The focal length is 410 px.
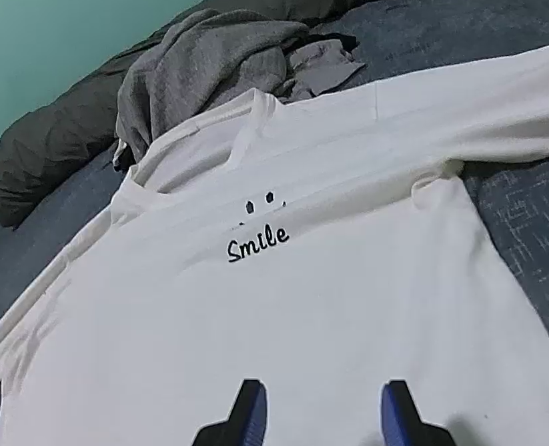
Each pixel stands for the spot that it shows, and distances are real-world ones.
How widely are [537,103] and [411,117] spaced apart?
0.336 ft

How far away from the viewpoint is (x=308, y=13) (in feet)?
2.605

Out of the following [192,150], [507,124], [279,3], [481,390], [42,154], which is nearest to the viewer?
[481,390]

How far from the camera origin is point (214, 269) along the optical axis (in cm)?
29.3

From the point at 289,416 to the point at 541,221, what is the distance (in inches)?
6.45

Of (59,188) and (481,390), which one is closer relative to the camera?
(481,390)

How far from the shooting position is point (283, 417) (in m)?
0.171

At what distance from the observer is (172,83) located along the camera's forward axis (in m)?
0.515

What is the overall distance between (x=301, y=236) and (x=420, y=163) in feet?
0.299

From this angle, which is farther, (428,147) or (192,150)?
(192,150)

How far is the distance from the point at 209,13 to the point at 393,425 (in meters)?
0.683

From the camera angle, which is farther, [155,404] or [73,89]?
[73,89]

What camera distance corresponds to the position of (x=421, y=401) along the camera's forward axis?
140 mm

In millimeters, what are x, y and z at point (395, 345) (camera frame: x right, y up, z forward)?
(53, -54, 169)

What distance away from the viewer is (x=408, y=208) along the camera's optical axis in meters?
0.233

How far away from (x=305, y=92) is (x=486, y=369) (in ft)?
1.382

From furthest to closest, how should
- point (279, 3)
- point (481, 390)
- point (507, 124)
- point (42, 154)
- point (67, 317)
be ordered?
point (42, 154)
point (279, 3)
point (67, 317)
point (507, 124)
point (481, 390)

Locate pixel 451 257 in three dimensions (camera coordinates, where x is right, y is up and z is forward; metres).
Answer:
(0.085, -0.015, 0.183)

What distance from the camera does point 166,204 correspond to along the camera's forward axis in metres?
0.432

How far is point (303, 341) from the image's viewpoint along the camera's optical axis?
0.202 m

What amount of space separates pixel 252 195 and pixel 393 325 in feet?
0.629

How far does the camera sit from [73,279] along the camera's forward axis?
1.423 ft

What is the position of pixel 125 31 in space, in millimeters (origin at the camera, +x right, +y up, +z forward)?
(-455, 585, 1077)
